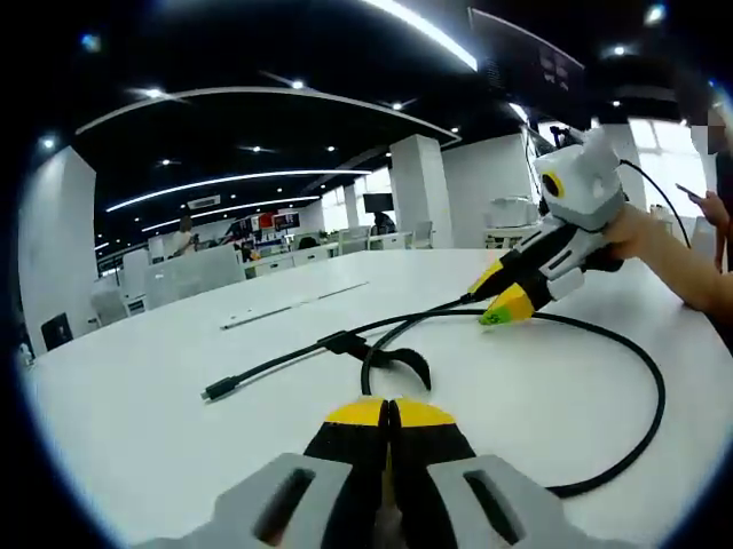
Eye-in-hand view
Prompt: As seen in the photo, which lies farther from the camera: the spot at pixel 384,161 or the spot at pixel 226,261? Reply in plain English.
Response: Between the spot at pixel 384,161 and the spot at pixel 226,261, the one lying at greater depth is the spot at pixel 384,161.

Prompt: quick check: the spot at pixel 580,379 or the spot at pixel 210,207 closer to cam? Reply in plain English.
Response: Comparing how far the spot at pixel 580,379 and the spot at pixel 210,207 are from the camera, the nearer is the spot at pixel 580,379.

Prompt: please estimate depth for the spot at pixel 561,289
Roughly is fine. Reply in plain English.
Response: The camera's distance to the spot at pixel 561,289 comes out to 163 mm.

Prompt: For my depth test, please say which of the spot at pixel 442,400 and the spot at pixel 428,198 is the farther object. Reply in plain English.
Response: Between the spot at pixel 442,400 and the spot at pixel 428,198, the more distant from the lens is the spot at pixel 428,198.

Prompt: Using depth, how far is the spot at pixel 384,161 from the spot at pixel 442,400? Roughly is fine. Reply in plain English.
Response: The Euclidean distance from the spot at pixel 384,161 to the spot at pixel 442,400 measures 6070 mm.

